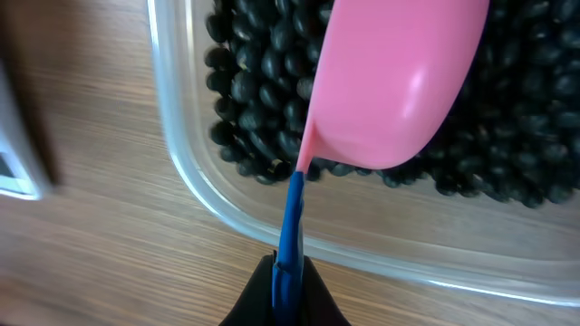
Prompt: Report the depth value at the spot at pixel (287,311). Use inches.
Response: 2.7in

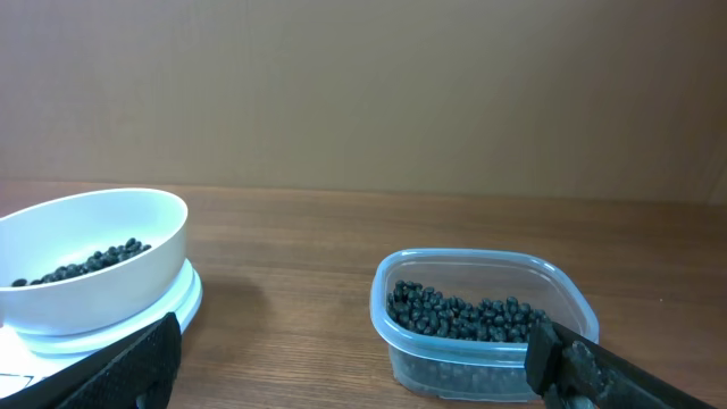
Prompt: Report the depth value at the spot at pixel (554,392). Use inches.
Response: 3.4in

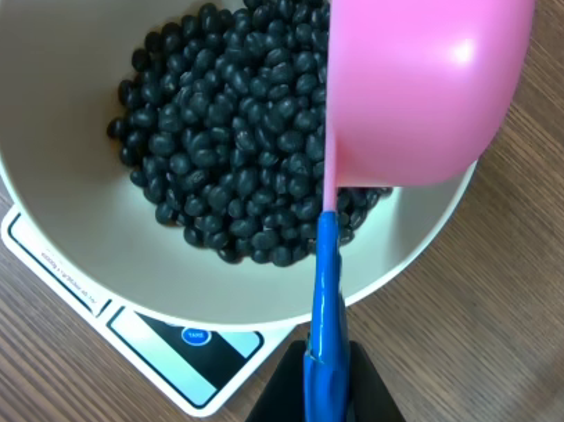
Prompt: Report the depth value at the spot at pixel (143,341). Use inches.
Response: 9.6in

